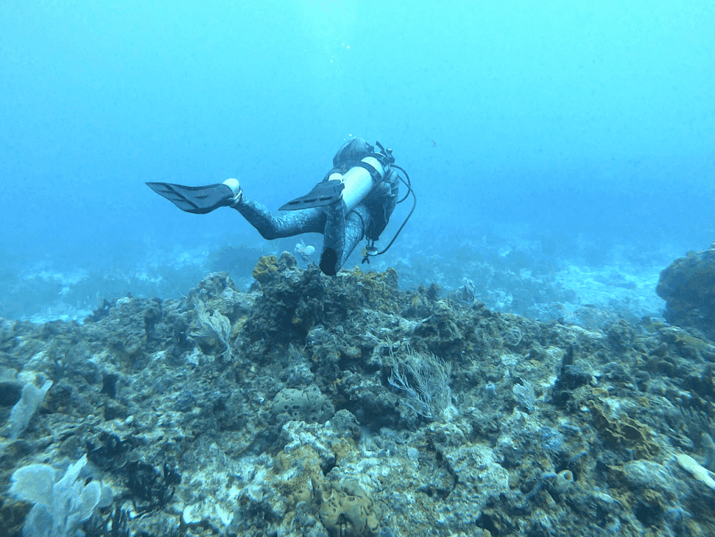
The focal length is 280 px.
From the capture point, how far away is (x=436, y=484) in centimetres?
270

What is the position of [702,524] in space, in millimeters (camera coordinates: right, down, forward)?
(2495, 1852, 2031)

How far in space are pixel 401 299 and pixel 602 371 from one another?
13.1ft

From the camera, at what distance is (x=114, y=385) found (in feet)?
14.0

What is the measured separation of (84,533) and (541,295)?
61.8 feet

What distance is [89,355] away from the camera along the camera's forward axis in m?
5.22

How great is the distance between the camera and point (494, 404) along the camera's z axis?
11.9ft

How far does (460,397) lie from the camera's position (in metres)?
3.89

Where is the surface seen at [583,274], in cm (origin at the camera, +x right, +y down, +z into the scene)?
(1615, 40, 2009)

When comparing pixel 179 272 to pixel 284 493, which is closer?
pixel 284 493

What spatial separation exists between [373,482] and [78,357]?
5.52 meters

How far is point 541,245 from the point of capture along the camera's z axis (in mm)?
25953

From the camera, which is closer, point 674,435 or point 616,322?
point 674,435

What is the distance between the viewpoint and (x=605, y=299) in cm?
1591

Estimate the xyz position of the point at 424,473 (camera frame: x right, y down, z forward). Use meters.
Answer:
(0.67, 2.06, 2.82)

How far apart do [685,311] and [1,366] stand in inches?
646

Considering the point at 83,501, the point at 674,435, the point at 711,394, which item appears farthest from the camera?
the point at 711,394

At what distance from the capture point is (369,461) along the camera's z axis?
2939 millimetres

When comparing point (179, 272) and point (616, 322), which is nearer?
point (616, 322)

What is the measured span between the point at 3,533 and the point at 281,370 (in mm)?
2728

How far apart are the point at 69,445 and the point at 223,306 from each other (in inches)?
134

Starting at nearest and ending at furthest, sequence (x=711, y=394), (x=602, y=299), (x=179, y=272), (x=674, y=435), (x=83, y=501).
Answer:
1. (x=83, y=501)
2. (x=674, y=435)
3. (x=711, y=394)
4. (x=602, y=299)
5. (x=179, y=272)

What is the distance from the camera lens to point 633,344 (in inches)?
189
